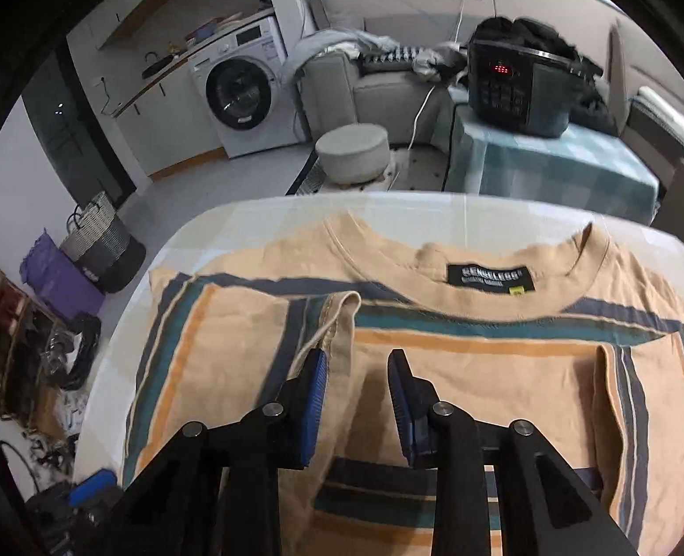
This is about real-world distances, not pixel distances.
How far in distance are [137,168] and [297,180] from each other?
2138mm

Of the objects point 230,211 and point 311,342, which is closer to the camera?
point 311,342

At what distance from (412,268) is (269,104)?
5.264ft

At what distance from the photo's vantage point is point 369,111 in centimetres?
108.7

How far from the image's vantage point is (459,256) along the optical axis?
171 millimetres

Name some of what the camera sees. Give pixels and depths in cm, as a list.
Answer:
- round stool [353, 153]: 91.8 cm
- sleeve hem [337, 328]: 15.6 cm
- black cooker [511, 90]: 39.9 cm
- blue checked cover [542, 164]: 43.9 cm
- beige T-shirt [476, 376]: 12.2 cm

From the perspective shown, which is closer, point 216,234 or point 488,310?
point 488,310

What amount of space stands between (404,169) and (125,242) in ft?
4.719

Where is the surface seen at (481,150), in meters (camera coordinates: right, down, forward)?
(0.299, -0.282, 0.483)

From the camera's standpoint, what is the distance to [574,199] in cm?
45.7

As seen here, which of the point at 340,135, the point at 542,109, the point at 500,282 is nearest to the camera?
the point at 500,282

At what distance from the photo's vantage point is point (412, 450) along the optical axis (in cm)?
6.3

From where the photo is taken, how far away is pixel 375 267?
178 millimetres

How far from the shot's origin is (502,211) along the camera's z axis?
0.191 metres

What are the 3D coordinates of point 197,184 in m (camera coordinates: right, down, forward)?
(-1.037, -0.673, 1.653)

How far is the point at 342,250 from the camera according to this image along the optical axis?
7.63 inches

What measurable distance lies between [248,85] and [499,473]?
1838 mm

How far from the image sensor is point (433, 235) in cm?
18.7
